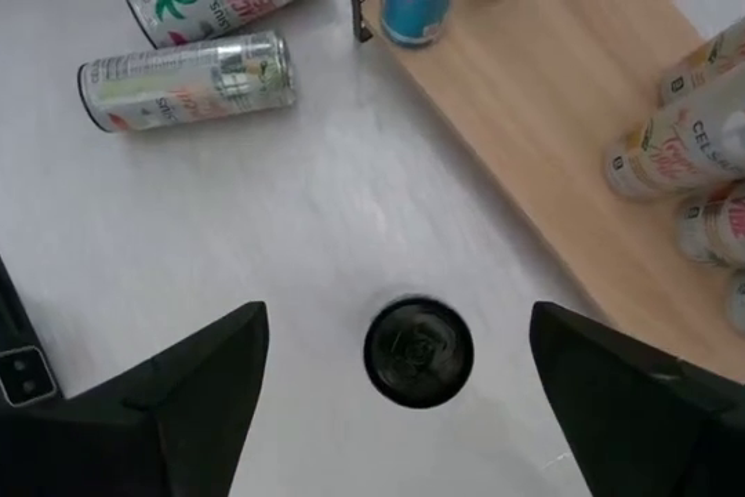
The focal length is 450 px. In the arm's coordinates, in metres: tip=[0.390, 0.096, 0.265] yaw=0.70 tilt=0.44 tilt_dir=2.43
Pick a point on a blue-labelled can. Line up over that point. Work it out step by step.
Blue-labelled can: pixel (422, 25)
Where the gripper would land: (401, 303)
Offset right in the picture ~ 0.017 m
Offset up in the picture ~ 0.187 m
Picture right, in the arm's axes = (cos(yaw), sin(yaw)) = (cos(0.70), sin(0.70)) = (0.765, 0.644)
Picture up, in the arm's axes = (-sin(yaw), cos(yaw)) = (-0.644, 0.765)
Move = offset right * picture right + offset up * picture up = 0.017 * (0.765, 0.644) + 0.187 * (-0.644, 0.765) = (-0.107, 0.154) m
New position = tip + move = (0.390, 0.096) + (-0.107, 0.154) = (0.283, 0.250) m
Distance to move = sqrt((-0.107)**2 + 0.154**2) = 0.188 m
Lined up before moving (within 0.02 m)? 0.188 >= 0.02, so no
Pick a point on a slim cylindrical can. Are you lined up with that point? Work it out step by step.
Slim cylindrical can: pixel (722, 137)
Where the gripper would land: (401, 303)
Offset right in the picture ~ 0.163 m
Offset up in the picture ~ 0.084 m
Picture right, in the arm's axes = (cos(yaw), sin(yaw)) = (cos(0.70), sin(0.70)) = (0.765, 0.644)
Picture up, in the arm's axes = (-sin(yaw), cos(yaw)) = (-0.644, 0.765)
Move = offset right * picture right + offset up * picture up = 0.163 * (0.765, 0.644) + 0.084 * (-0.644, 0.765) = (0.071, 0.169) m
New position = tip + move = (0.390, 0.096) + (0.071, 0.169) = (0.461, 0.265) m
Distance to move = sqrt(0.071**2 + 0.169**2) = 0.183 m
Lined up (within 0.02 m)? 0.183 >= 0.02, so no
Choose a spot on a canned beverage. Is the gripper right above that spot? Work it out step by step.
Canned beverage: pixel (217, 78)
Where the gripper would land: (401, 303)
Offset right in the picture ~ -0.137 m
Offset up in the picture ~ 0.164 m
Picture right, in the arm's axes = (cos(yaw), sin(yaw)) = (cos(0.70), sin(0.70)) = (0.765, 0.644)
Picture up, in the arm's axes = (-sin(yaw), cos(yaw)) = (-0.644, 0.765)
Move = offset right * picture right + offset up * picture up = -0.137 * (0.765, 0.644) + 0.164 * (-0.644, 0.765) = (-0.210, 0.037) m
New position = tip + move = (0.390, 0.096) + (-0.210, 0.037) = (0.180, 0.133) m
Distance to move = sqrt((-0.210)**2 + 0.037**2) = 0.213 m
Lined up (within 0.02 m)? 0.213 >= 0.02, so no
